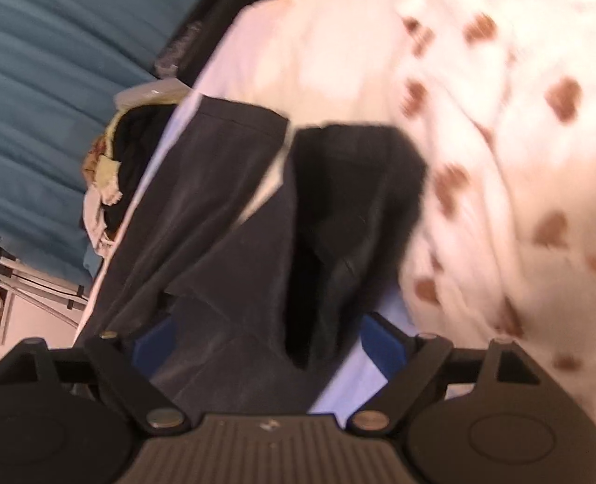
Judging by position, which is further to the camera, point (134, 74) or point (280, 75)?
point (134, 74)

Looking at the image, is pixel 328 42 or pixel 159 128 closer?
pixel 328 42

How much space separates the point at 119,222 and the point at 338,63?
108.2cm

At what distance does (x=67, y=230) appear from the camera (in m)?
1.401

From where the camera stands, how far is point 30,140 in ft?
3.792

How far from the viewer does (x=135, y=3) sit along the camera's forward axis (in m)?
1.165

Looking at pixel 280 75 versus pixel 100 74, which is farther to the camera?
pixel 100 74

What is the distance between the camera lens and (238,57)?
1.651ft

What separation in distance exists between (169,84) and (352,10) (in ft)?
3.307

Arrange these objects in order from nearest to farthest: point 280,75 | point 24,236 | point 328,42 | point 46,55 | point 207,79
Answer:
point 328,42
point 280,75
point 207,79
point 46,55
point 24,236

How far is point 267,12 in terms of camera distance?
49.8 centimetres

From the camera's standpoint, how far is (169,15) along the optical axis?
4.207ft

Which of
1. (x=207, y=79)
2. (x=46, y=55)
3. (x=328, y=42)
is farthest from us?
(x=46, y=55)

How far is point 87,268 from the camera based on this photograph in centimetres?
139.6

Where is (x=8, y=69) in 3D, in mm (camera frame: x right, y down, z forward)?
(-1234, -751, 955)

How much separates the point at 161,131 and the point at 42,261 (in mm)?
853

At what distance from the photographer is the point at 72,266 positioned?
1.387m

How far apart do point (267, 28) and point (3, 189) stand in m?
1.467

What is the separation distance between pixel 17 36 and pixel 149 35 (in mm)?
636

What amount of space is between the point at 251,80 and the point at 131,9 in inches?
50.94

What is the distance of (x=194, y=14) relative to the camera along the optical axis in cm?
127.9

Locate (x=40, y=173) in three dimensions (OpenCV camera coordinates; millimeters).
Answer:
(-1167, -313, 1238)

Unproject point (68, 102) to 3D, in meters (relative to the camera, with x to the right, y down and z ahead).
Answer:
(-1.006, -0.620, 1.197)
